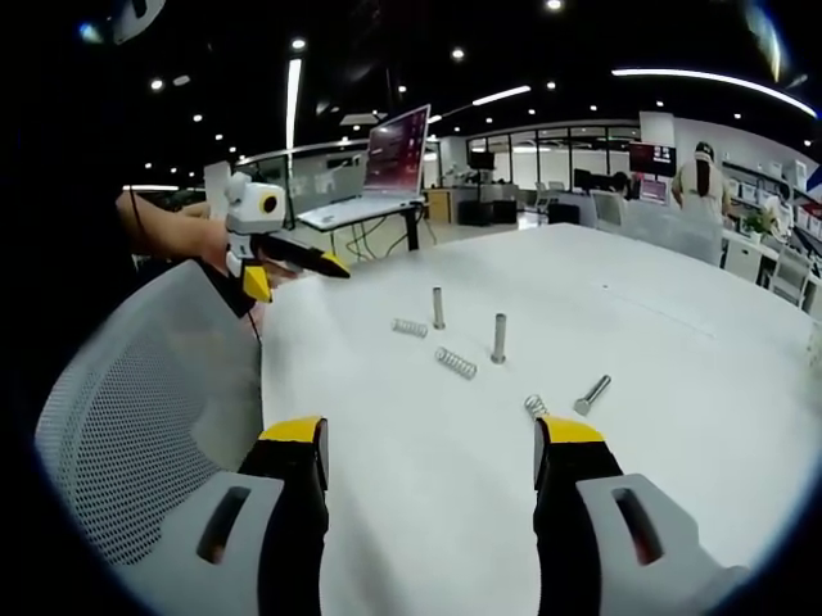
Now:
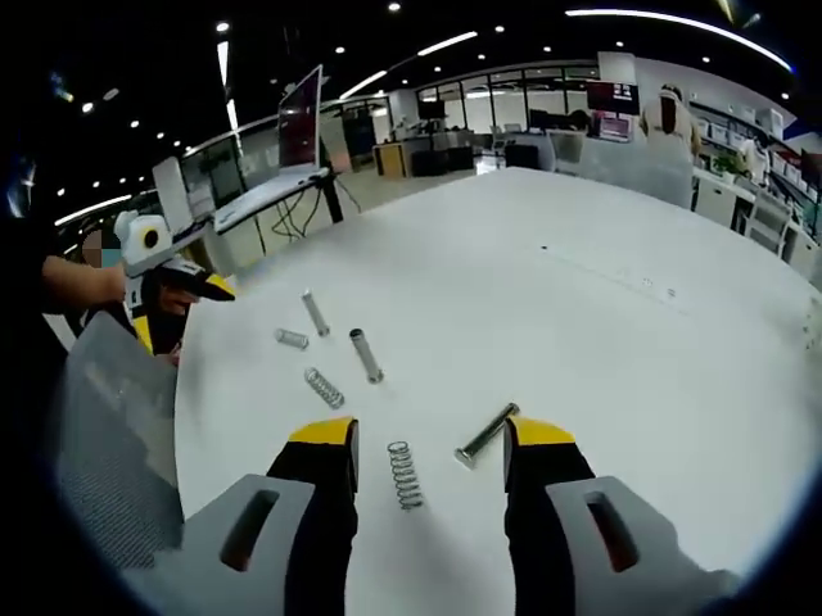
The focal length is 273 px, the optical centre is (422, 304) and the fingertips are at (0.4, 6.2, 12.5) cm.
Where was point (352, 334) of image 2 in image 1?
[495, 317]
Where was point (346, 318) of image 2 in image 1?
[456, 319]
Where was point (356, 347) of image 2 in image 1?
[496, 327]
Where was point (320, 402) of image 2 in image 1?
[449, 374]
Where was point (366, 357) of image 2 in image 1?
[500, 339]
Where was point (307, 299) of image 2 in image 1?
[436, 292]
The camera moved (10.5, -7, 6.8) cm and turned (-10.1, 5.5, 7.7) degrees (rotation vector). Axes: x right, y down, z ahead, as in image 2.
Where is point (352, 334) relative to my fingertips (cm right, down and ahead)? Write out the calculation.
In image 1: (495, 317)
Lens distortion: small
Corrected for the turn = (495, 317) rotated by (10.1, -5.5, -7.7) degrees = (466, 261)
Parallax in x = 466 − 352 = 114 px
Pixels from centre = 466 − 422 = 44 px
Depth = (focal length × move right − pixels from centre × move ahead) / parallax = (273 × 10.5 − 44 × 6.8) / 114 = (2866.5 − 299.2) / 114 = 2567.3 / 114 = 22.5 cm
Right of the camera = (x − centre x) × depth / focal length = (352 − 422) × 22.5 / 273 = -5.8 cm
Down from the camera = (y − centre y) × depth / focal length = (334 − 304) × 22.5 / 273 = 2.5 cm
From the fingertips = (right, down, depth) − fingertips = (-5.8, 2.5, 22.5) − (0.4, 6.2, 12.5) = (-6.2, -3.7, 10.0) cm
Between the fingers? no
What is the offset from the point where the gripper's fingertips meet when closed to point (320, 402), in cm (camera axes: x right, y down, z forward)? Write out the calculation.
In image 1: (449, 374)
Lens distortion: too large to triangulate
Depth ≈ 23.2 cm
Right of the camera ≈ -9.6 cm
Down from the camera ≈ 9.2 cm
From the fingertips = (right, down, depth) − fingertips = (-9.6, 9.2, 23.2) − (0.4, 6.2, 12.5) = (-10.0, 3.0, 10.7) cm
Between the fingers? no
